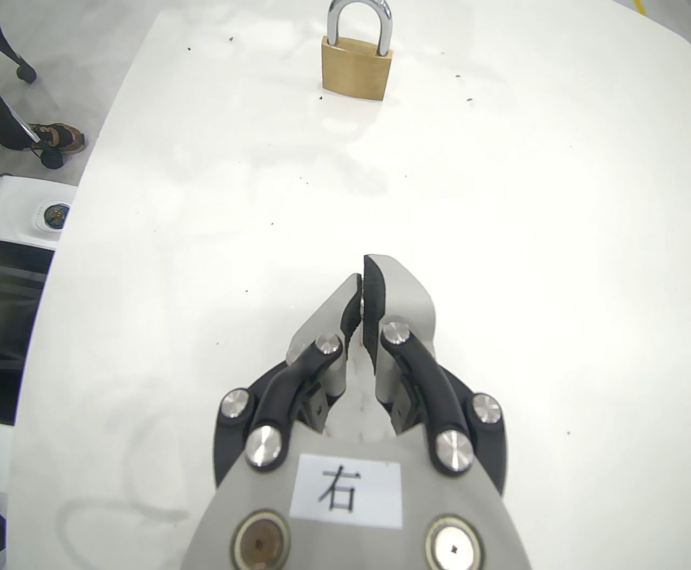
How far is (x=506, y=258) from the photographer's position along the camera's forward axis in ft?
0.526

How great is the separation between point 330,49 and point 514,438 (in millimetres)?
256

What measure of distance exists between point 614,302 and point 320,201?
0.204 m

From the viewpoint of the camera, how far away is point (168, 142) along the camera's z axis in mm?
164

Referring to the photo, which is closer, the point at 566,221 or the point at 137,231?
the point at 137,231

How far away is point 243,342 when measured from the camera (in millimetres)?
137

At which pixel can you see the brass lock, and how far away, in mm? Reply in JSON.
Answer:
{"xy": [356, 70], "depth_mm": 167}

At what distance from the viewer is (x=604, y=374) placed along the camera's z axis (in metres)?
0.149

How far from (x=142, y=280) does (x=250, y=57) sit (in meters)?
0.176

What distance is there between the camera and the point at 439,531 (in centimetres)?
4.3

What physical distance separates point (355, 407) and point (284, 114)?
0.621 feet

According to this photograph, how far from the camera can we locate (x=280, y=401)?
0.067 metres

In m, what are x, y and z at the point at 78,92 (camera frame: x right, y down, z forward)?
(-1.139, -0.763, 0.974)

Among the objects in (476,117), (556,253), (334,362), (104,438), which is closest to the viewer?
(334,362)

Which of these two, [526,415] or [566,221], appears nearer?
[526,415]

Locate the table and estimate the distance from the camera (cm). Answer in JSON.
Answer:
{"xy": [539, 216], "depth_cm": 17.0}

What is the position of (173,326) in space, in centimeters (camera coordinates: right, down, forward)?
(-9.3, 3.0, 13.7)

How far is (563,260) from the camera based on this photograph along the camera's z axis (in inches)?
6.46

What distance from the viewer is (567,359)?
148 mm
